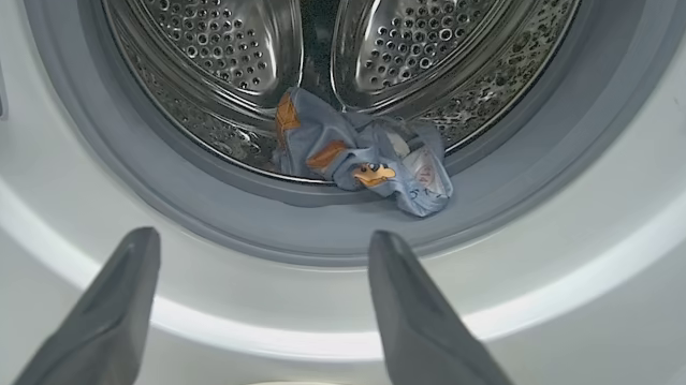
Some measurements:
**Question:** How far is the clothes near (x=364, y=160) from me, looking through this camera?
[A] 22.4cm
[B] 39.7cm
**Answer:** B

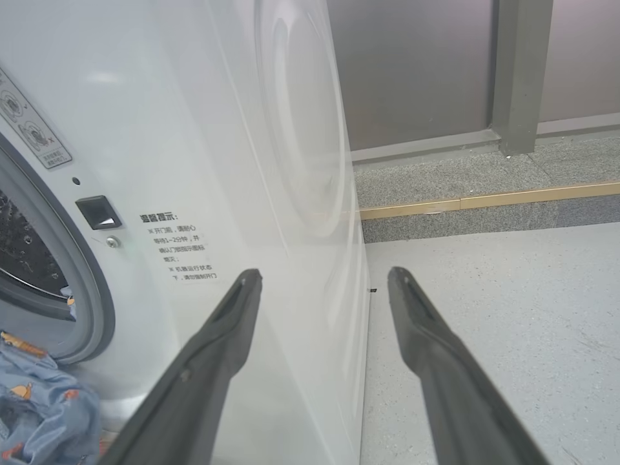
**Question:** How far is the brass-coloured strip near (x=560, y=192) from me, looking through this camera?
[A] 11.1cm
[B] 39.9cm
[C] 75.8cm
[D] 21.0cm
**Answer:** C

